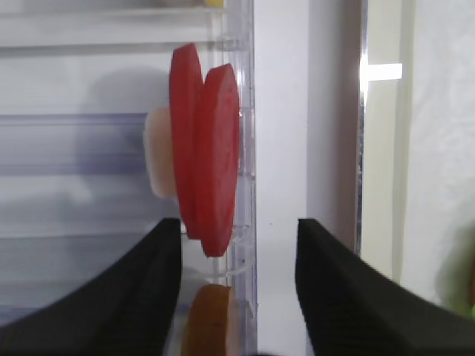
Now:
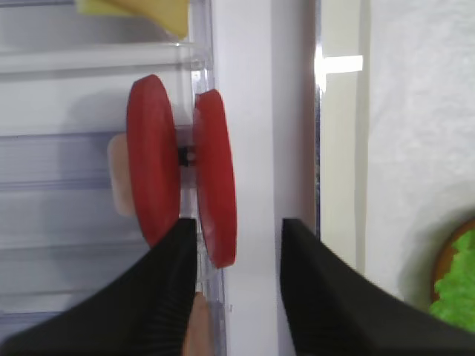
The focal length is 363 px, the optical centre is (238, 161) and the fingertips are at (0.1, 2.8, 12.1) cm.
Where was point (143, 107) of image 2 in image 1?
[188, 76]
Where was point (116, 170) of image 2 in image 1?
[153, 147]
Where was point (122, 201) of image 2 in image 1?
[159, 181]
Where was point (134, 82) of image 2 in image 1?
[175, 50]
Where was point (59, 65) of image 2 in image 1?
[80, 40]
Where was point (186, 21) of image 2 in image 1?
out of view
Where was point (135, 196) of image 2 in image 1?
[176, 174]
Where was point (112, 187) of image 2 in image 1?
[147, 166]
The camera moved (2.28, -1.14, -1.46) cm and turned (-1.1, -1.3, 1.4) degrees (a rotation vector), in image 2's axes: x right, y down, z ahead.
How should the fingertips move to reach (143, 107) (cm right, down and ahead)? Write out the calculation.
Match in image 1: (188, 76)
Lens distortion: small
With the camera's turn undone = (188, 76) rotated by (1.1, 1.3, -1.4) degrees = (194, 70)
Parallax in x = 194 - 143 = 51 px
Pixels from centre = 194 - 238 = -44 px
Depth = (focal length * move right - pixels from centre * move ahead) / parallax = (363 * 2.28 - (-44) * (-1.46)) / 51 = (827.64 - 64.24) / 51 = 763.4 / 51 = 15.0 cm
Right of the camera = (x - centre x) * depth / focal length = (143 - 238) * 15.0 / 363 = -3.9 cm
Down from the camera = (y - centre y) * depth / focal length = (107 - 161) * 15.0 / 363 = -2.2 cm
From the fingertips = (right, down, depth) - fingertips = (-3.9, -2.2, 15.0) - (0.1, 2.8, 12.1) = (-4.0, -5.0, 2.9) cm
If I closed now, would that point be between the fingertips? no
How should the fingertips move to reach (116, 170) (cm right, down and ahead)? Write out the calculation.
Match in image 1: (153, 147)
Lens distortion: small
With the camera's turn undone = (153, 147) rotated by (1.1, 1.3, -1.4) degrees = (161, 142)
Parallax in x = 161 - 116 = 45 px
Pixels from centre = 161 - 238 = -77 px
Depth = (focal length * move right - pixels from centre * move ahead) / parallax = (363 * 2.28 - (-77) * (-1.46)) / 45 = (827.64 - 112.42) / 45 = 715.22 / 45 = 15.9 cm
Right of the camera = (x - centre x) * depth / focal length = (116 - 238) * 15.9 / 363 = -5.3 cm
Down from the camera = (y - centre y) * depth / focal length = (170 - 161) * 15.9 / 363 = 0.4 cm
From the fingertips = (right, down, depth) - fingertips = (-5.3, 0.4, 15.9) - (0.1, 2.8, 12.1) = (-5.4, -2.4, 3.8) cm
If I closed now, would that point be between the fingertips? no
